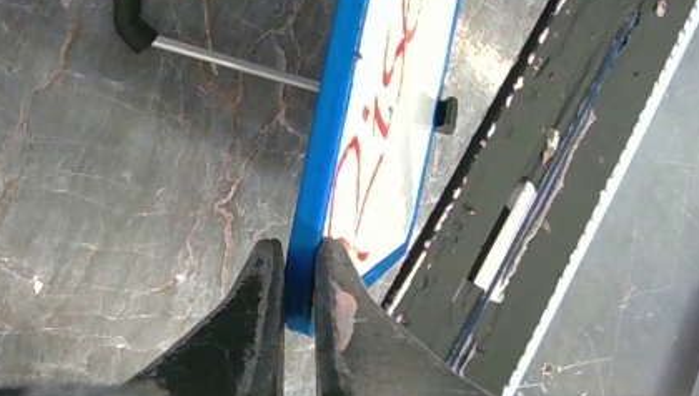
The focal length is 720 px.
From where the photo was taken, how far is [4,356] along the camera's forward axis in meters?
0.262

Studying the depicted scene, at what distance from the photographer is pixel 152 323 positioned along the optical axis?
0.297m

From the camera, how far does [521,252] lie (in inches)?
17.16

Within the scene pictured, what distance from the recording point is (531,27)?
41.0 cm

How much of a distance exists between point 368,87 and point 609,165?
36.3cm

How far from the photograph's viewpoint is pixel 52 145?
25.8 centimetres

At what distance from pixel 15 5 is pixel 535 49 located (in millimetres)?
285

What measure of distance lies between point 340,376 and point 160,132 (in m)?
0.221

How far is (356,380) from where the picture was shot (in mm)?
79

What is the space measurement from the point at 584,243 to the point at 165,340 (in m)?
0.288

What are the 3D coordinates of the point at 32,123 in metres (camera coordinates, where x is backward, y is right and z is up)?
(-0.252, -0.115, 0.027)

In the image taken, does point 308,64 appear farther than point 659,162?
No

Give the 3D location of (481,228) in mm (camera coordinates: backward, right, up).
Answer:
(-414, 74, -17)

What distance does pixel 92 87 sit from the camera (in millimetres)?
263

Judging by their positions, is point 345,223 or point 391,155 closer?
point 345,223

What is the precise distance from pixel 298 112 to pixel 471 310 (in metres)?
0.170

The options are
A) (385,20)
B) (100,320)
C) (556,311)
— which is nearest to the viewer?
(385,20)

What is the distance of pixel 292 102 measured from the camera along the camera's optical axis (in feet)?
1.049

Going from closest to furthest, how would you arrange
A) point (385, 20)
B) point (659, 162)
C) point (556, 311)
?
point (385, 20) < point (556, 311) < point (659, 162)

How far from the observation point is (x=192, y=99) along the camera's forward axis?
0.948 feet

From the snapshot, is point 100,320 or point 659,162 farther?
point 659,162

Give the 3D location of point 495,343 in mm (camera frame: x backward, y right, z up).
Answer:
(-434, 85, -85)

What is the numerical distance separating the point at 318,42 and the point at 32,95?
0.126 meters
